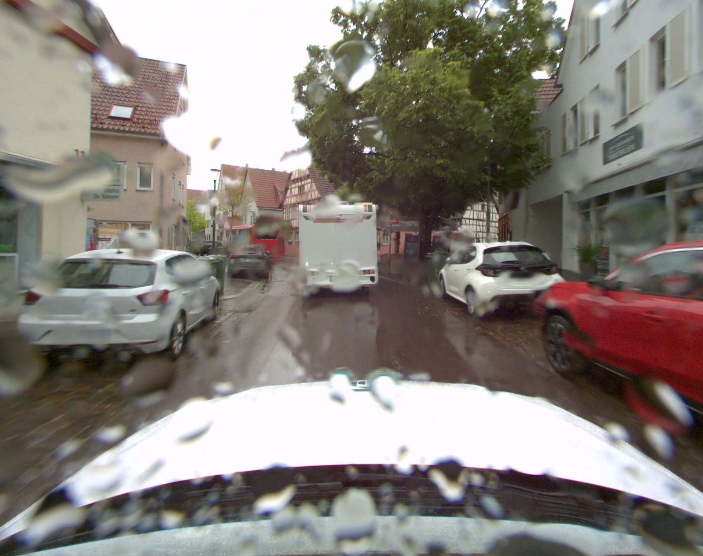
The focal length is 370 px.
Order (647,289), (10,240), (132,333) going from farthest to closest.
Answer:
(10,240), (132,333), (647,289)

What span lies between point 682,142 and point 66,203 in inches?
492

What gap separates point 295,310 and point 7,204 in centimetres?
658

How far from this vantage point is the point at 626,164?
8.33 metres

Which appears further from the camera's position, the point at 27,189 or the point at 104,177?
the point at 104,177

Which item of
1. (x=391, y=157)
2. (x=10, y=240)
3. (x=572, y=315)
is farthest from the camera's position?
(x=391, y=157)

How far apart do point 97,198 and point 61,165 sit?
2.95 ft

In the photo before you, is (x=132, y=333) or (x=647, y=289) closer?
(x=647, y=289)

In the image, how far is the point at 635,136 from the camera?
8308 millimetres

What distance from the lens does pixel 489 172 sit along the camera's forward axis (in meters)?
12.0

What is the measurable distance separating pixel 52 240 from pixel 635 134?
1326 cm

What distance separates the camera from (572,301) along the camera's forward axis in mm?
3897

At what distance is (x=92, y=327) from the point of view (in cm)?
440

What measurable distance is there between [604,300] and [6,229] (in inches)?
428

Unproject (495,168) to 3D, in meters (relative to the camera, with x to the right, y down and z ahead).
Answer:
(5.24, -3.94, 12.82)

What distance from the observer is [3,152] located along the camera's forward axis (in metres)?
6.57

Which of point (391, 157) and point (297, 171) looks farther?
point (297, 171)

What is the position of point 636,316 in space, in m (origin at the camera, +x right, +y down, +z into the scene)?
(2.33, 0.30, 2.97)

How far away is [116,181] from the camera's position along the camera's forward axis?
8.12 metres

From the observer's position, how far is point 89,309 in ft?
14.5

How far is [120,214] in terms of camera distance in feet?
56.6

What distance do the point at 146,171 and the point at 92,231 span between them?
33.0ft

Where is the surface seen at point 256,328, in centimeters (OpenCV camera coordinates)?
(-172, 88, 682)
